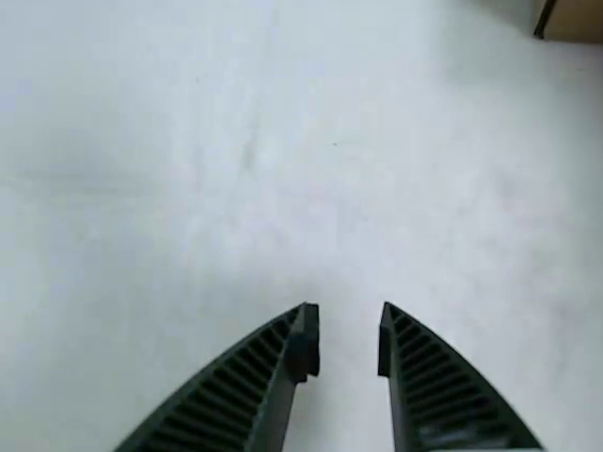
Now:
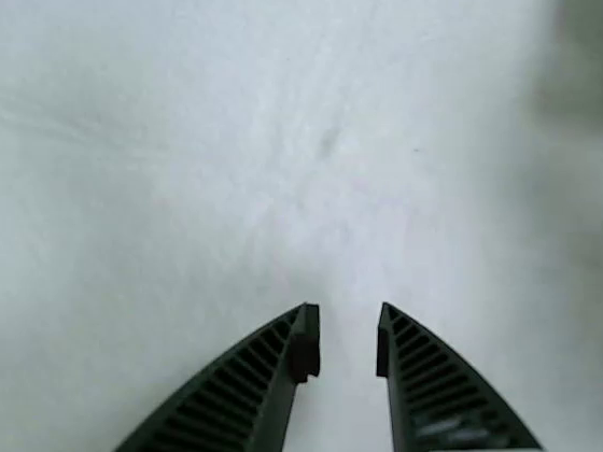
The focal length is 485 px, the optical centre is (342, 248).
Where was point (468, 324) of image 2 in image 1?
[417, 305]
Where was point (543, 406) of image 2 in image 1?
[504, 372]
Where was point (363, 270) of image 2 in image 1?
[304, 273]
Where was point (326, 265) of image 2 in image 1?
[266, 275]
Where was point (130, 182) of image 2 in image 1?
[59, 231]
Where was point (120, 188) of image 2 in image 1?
[50, 240]
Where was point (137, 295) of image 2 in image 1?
[82, 342]
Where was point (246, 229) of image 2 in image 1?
[181, 255]
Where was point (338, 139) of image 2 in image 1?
[259, 147]
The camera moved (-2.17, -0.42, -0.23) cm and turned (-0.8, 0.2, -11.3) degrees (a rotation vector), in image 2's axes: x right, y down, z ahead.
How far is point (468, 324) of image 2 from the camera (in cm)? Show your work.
Same point in image 1: (417, 305)
Lens distortion: small
Corrected for the turn = (417, 305) rotated by (0.8, -0.2, 11.3) degrees = (403, 312)
Disparity in x = 403 - 468 = -65 px
Pixels from centre = 403 - 342 = 61 px
Depth = (focal length × move right - pixels from centre × move ahead) / disparity = (485 × (-2.17) - 61 × (-0.23)) / (-65) = (-1052.45 - (-14.03)) / (-65) = -1038.42 / (-65) = 16.0 cm
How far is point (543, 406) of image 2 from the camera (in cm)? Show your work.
Same point in image 1: (504, 372)
Lens distortion: small
Corrected for the turn = (504, 372) rotated by (0.8, -0.2, 11.3) degrees = (475, 394)
Disparity in x = 475 - 543 = -68 px
Pixels from centre = 475 - 342 = 133 px
Depth = (focal length × move right - pixels from centre × move ahead) / disparity = (485 × (-2.17) - 133 × (-0.23)) / (-68) = (-1052.45 - (-30.59)) / (-68) = -1021.86 / (-68) = 15.0 cm
